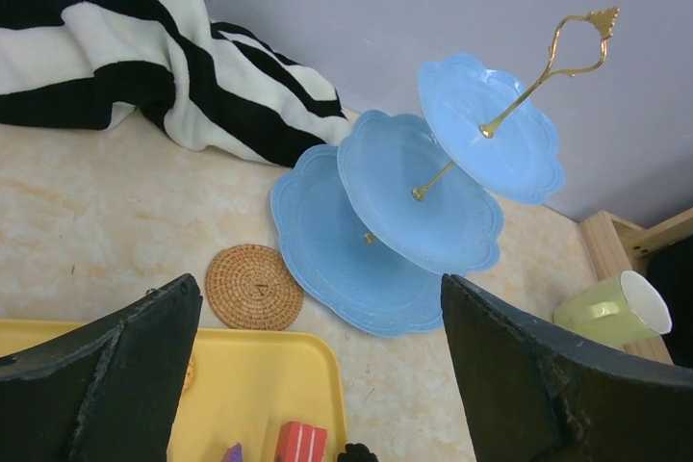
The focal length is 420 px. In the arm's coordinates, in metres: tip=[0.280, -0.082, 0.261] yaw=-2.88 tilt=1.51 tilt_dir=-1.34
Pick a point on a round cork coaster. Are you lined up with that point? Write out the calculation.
Round cork coaster: pixel (254, 293)
Going straight down, the gripper lands at: (191, 420)
Gap right in the picture ≈ 0.039 m
Gap up in the picture ≈ 0.120 m
Picture right, in the arm's axes = (cos(yaw), sin(yaw)) = (cos(-2.88), sin(-2.88)) = (-0.966, -0.259)
Picture up, in the arm's axes = (-sin(yaw), cos(yaw)) = (0.259, -0.966)
Move = gap right × picture right + gap up × picture up = 0.039 × (-0.966, -0.259) + 0.120 × (0.259, -0.966) = (-0.007, -0.126) m
Goal = tip + move = (0.280, -0.082) + (-0.007, -0.126) = (0.273, -0.208) m
Distance to move = √((-0.007)² + (-0.126)²) = 0.126 m
Lined up (within 0.02 m)? 0.126 ≥ 0.02, so no
